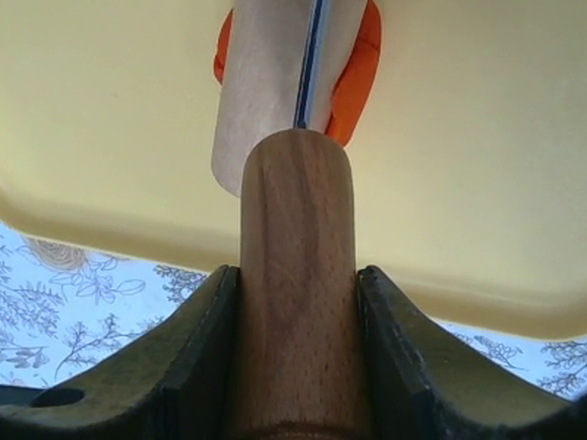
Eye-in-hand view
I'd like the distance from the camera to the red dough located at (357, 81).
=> 20.7 centimetres.
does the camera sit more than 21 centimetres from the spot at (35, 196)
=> Yes.
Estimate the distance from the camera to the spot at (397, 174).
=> 25.2 centimetres.
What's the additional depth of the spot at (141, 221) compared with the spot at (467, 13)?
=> 9.8 centimetres.
